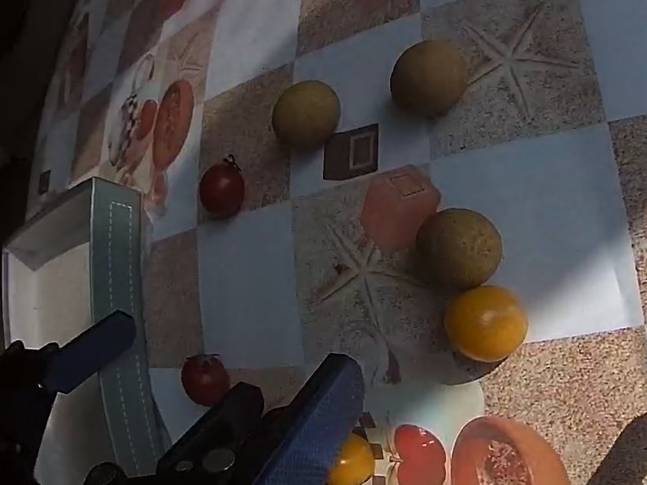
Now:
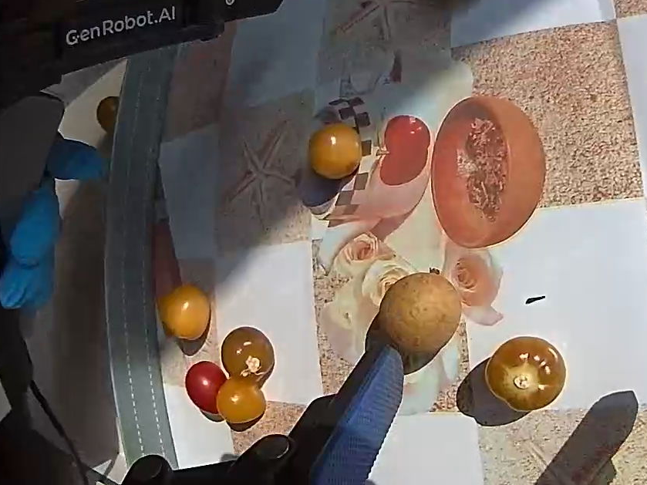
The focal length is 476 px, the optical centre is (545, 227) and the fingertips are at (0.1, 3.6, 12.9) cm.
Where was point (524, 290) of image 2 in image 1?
out of view
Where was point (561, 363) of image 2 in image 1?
out of view
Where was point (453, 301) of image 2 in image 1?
out of view
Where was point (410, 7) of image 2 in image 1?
[395, 285]
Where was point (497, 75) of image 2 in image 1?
[511, 394]
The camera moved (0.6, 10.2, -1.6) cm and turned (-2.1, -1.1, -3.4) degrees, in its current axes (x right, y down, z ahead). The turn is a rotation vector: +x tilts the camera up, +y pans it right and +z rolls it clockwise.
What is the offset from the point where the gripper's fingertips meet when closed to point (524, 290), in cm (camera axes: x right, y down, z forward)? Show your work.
In image 1: out of view, so can't triangulate
Depth ~ 15.4 cm
Right of the camera = (x - centre x) * depth / focal length = (524 - 545) * 15.4 / 476 = -0.7 cm
Down from the camera = (y - centre y) * depth / focal length = (290 - 227) * 15.4 / 476 = 2.0 cm
From the fingertips = (right, down, depth) - fingertips = (-0.7, 2.0, 15.4) - (0.1, 3.6, 12.9) = (-0.8, -1.6, 2.5) cm
Would closing now pinch that exact spot? no
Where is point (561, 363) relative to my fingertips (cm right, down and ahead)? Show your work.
In image 1: out of view, so can't triangulate
Depth ~ 13.8 cm
Right of the camera = (x - centre x) * depth / focal length = (561 - 545) * 13.8 / 476 = 0.5 cm
Down from the camera = (y - centre y) * depth / focal length = (363 - 227) * 13.8 / 476 = 3.9 cm
From the fingertips = (right, down, depth) - fingertips = (0.5, 3.9, 13.8) - (0.1, 3.6, 12.9) = (0.4, 0.3, 0.9) cm
Would closing now pinch that exact spot? maybe
